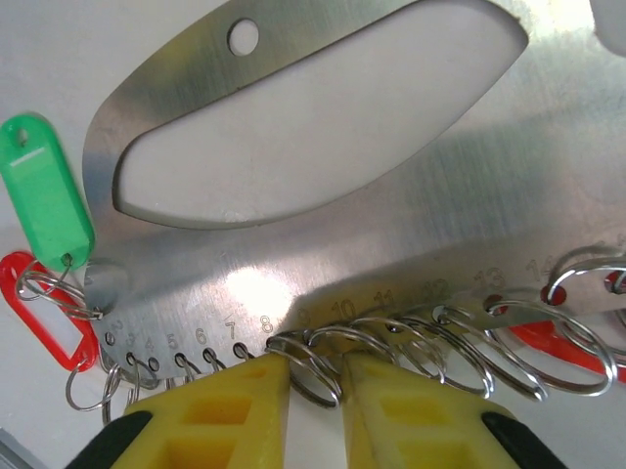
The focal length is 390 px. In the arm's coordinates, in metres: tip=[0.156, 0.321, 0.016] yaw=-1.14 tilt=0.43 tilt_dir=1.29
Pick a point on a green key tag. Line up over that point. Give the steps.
Green key tag: at (42, 190)
Going straight down, the gripper lands at: (316, 371)
Error right in the picture ≈ -0.086 m
Error up in the picture ≈ 0.042 m
Picture right, in the arm's axes = (cos(yaw), sin(yaw)) = (cos(-1.14), sin(-1.14)) = (0.418, -0.909)
Picture up, in the arm's axes = (-sin(yaw), cos(yaw)) = (0.909, 0.418)
Move = error right × picture right + error up × picture up = -0.086 × (0.418, -0.909) + 0.042 × (0.909, 0.418) = (0.002, 0.096) m
Target = tip + move = (0.156, 0.321) + (0.002, 0.096) = (0.158, 0.417) m
Length of the move = √(0.002² + 0.096²) = 0.096 m
Lined up before moving (within 0.02 m)? 0.096 ≥ 0.02, so no
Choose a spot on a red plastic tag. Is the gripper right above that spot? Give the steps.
Red plastic tag: at (14, 264)
Going straight down, the gripper lands at: (316, 371)
Error right in the picture ≈ -0.108 m
Error up in the picture ≈ 0.016 m
Picture right, in the arm's axes = (cos(yaw), sin(yaw)) = (cos(-1.14), sin(-1.14)) = (0.418, -0.909)
Picture up, in the arm's axes = (-sin(yaw), cos(yaw)) = (0.909, 0.418)
Move = error right × picture right + error up × picture up = -0.108 × (0.418, -0.909) + 0.016 × (0.909, 0.418) = (-0.031, 0.105) m
Target = tip + move = (0.156, 0.321) + (-0.031, 0.105) = (0.125, 0.426) m
Length of the move = √((-0.031)² + 0.105²) = 0.109 m
Lined up (within 0.02 m)? 0.109 ≥ 0.02, so no
